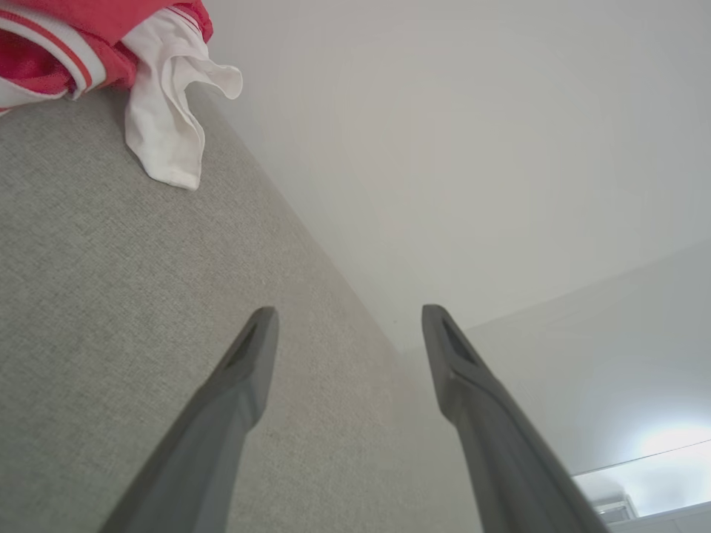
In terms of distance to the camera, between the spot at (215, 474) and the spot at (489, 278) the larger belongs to the spot at (489, 278).
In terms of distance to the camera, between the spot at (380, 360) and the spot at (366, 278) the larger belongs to the spot at (366, 278).
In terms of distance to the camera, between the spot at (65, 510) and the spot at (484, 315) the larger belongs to the spot at (484, 315).
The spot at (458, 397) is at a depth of 77 mm.
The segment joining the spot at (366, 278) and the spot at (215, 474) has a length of 689 mm.
